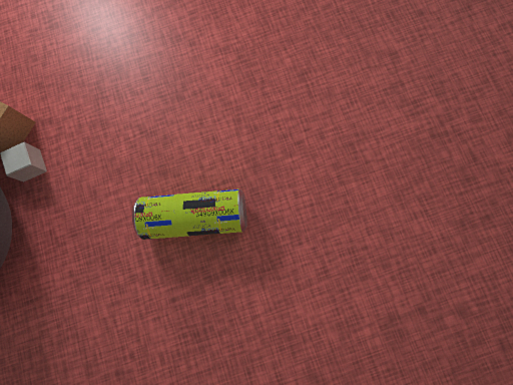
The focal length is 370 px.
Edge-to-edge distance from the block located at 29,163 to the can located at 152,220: 15.3 centimetres
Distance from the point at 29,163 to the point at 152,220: 19.2 centimetres
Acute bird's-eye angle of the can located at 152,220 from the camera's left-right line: 4°
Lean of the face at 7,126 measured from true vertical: 0°
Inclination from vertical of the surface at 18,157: 90°
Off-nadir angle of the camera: 13°
